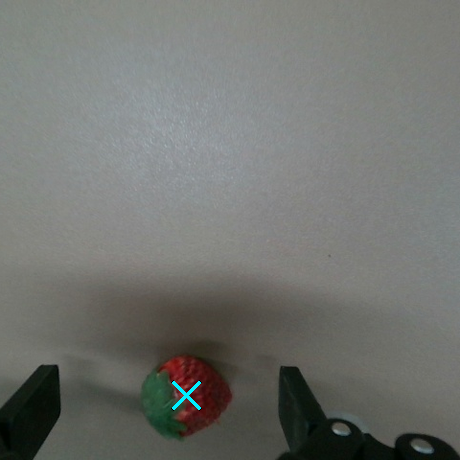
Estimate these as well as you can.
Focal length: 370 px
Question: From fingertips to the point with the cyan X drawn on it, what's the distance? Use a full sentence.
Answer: Measured from the fingertips, the point with the cyan X drawn on it is 1.6 centimetres away.

